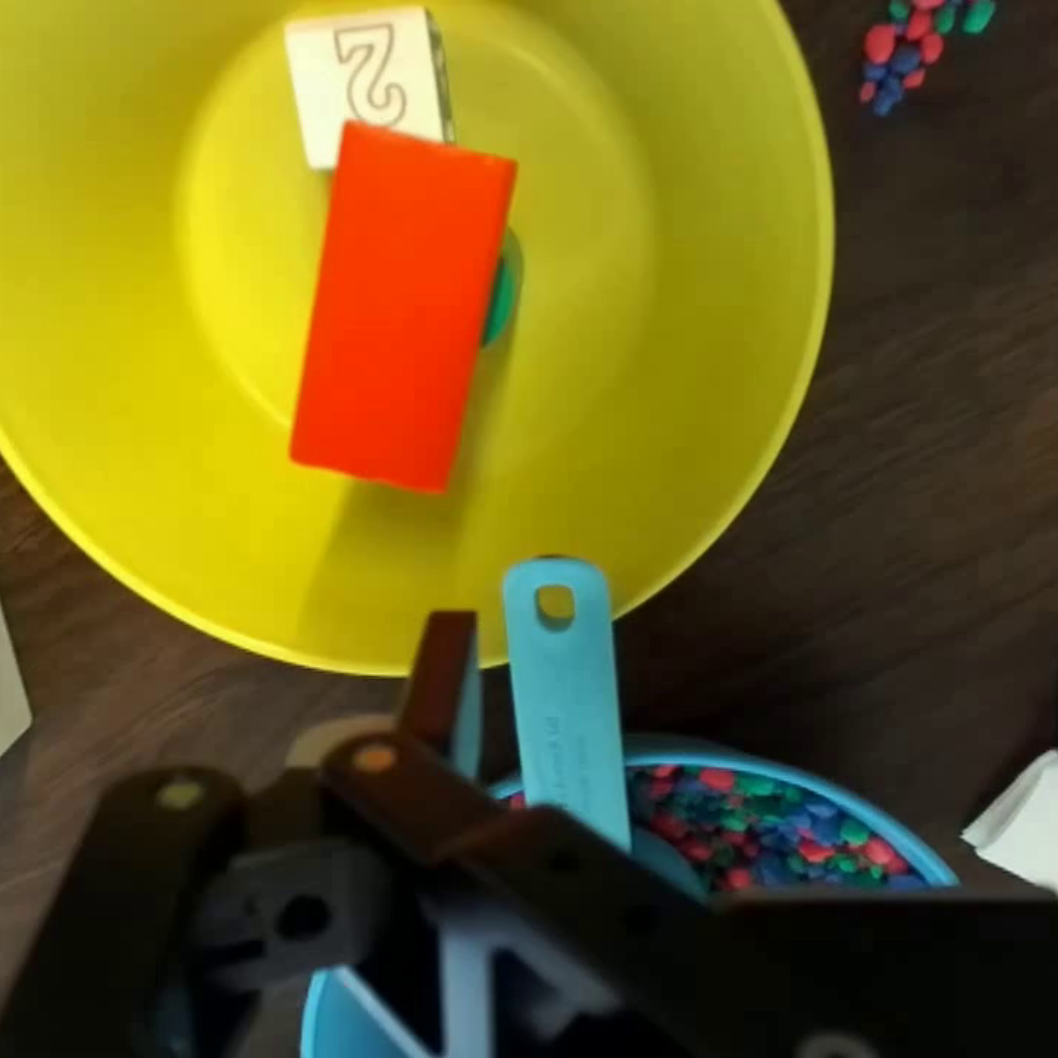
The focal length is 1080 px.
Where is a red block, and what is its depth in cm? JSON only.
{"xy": [404, 310], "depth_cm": 18.4}
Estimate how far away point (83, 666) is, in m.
0.306
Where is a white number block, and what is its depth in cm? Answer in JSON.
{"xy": [368, 80], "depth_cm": 22.8}
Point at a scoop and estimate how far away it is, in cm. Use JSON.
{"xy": [570, 706], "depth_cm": 22.7}
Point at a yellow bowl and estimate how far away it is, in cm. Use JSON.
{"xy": [703, 324], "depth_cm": 25.0}
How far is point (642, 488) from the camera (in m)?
0.250
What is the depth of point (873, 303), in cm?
27.8
